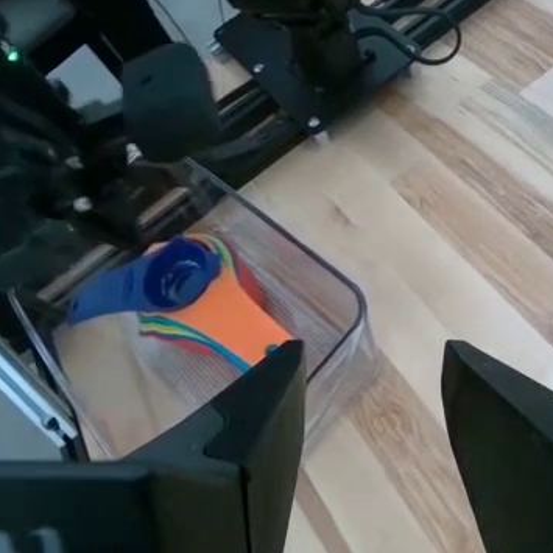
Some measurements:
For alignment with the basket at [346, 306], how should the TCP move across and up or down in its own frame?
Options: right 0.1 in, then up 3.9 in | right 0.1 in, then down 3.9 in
right 0.1 in, then down 3.9 in
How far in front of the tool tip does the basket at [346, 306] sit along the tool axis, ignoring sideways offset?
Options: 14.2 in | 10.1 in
10.1 in
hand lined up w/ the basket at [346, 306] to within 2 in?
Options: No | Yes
No
